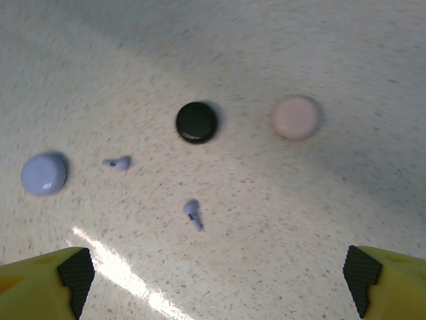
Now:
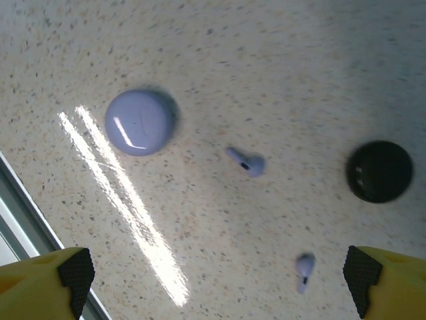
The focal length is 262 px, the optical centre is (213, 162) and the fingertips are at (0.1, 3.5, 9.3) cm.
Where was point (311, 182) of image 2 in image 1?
[166, 153]
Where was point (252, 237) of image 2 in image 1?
[148, 209]
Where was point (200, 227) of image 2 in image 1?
[111, 221]
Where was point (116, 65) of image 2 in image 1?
[23, 151]
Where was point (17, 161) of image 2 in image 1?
out of view
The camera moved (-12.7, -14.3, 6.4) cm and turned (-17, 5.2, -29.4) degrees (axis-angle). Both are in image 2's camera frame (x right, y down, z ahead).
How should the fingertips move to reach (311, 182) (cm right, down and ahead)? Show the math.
Match in image 1: (166, 153)
Lens distortion: small
Corrected for the turn = (166, 153) rotated by (17, -5.2, 29.4) degrees = (170, 43)
Disparity in x = 170 − 311 = -141 px
Pixels from centre = 170 − 213 = -43 px
Depth = (focal length × move right − pixels from centre × move ahead) ÷ disparity = (262 × (-12.7) − (-43) × 6.4) ÷ (-141) = (-3327.4 − (-275.2)) ÷ (-141) = -3052.2 ÷ (-141) = 21.6 cm
Right of the camera = (x − centre x) × depth ÷ focal length = (311 − 213) × 21.6 ÷ 262 = 8.1 cm
Down from the camera = (y − centre y) × depth ÷ focal length = (182 − 162) × 21.6 ÷ 262 = 1.6 cm
From the fingertips = (right, down, depth) − fingertips = (8.1, 1.6, 21.6) − (0.1, 3.5, 9.3) = (8.0, -1.9, 12.3) cm
Would the fingertips close on that exact spot? no
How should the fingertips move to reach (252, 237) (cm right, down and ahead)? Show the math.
Match in image 1: (148, 209)
Lens distortion: small
Corrected for the turn = (148, 209) rotated by (17, -5.2, 29.4) degrees = (127, 88)
Disparity in y = 88 − 237 = -149 px
Pixels from centre = 88 − 162 = -74 px
Depth = (focal length × move down − pixels from centre × move ahead) ÷ disparity = (262 × (-14.3) − (-74) × 6.4) ÷ (-149) = (-3746.6 − (-473.6)) ÷ (-149) = -3273 ÷ (-149) = 22.0 cm
Right of the camera = (x − centre x) × depth ÷ focal length = (252 − 213) × 22.0 ÷ 262 = 3.3 cm
Down from the camera = (y − centre y) × depth ÷ focal length = (237 − 162) × 22.0 ÷ 262 = 6.3 cm
From the fingertips = (right, down, depth) − fingertips = (3.3, 6.3, 22.0) − (0.1, 3.5, 9.3) = (3.2, 2.8, 12.7) cm
Would the fingertips close on that exact spot? no
